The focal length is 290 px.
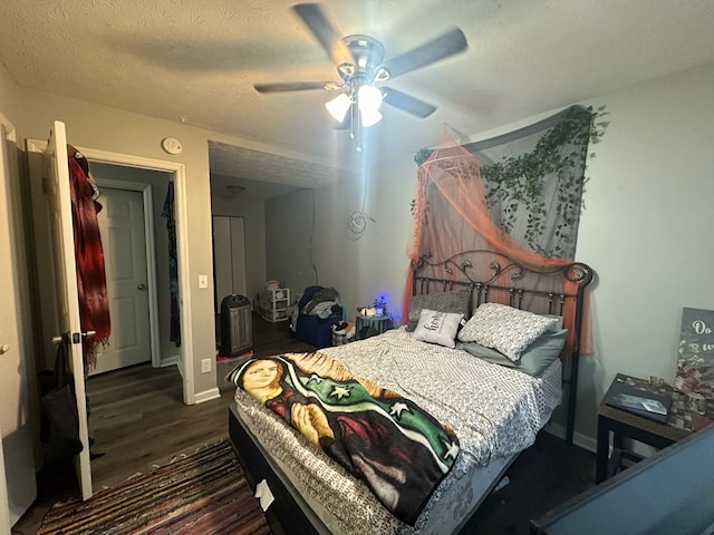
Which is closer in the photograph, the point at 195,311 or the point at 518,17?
the point at 518,17

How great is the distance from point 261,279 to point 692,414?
19.7ft

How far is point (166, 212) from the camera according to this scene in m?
2.99

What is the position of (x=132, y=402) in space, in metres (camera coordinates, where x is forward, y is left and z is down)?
(2.58, 2.00, 1.21)

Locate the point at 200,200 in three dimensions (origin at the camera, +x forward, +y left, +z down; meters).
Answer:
(2.53, 1.37, -0.59)

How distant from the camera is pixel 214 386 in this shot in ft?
8.98

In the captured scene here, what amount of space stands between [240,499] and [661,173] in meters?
3.08

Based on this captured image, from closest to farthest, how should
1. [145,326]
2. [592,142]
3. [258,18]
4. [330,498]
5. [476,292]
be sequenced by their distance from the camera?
1. [330,498]
2. [258,18]
3. [592,142]
4. [476,292]
5. [145,326]

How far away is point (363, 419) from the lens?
121cm

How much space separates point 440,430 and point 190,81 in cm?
234

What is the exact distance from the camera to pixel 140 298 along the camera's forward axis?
331 cm

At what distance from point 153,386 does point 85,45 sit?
279 centimetres

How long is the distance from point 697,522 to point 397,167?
10.4 feet

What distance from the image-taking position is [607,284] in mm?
1921

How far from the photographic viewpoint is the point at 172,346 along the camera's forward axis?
11.3ft

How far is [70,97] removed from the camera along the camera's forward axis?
197 cm

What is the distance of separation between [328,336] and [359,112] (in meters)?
2.92

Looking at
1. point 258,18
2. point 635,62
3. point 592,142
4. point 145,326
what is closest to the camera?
point 258,18

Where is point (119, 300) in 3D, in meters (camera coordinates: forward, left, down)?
(3.18, 2.59, 0.36)

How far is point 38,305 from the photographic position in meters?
1.91

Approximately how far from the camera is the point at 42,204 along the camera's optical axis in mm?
1920

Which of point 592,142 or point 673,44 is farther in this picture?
point 592,142

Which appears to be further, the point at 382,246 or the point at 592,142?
the point at 382,246
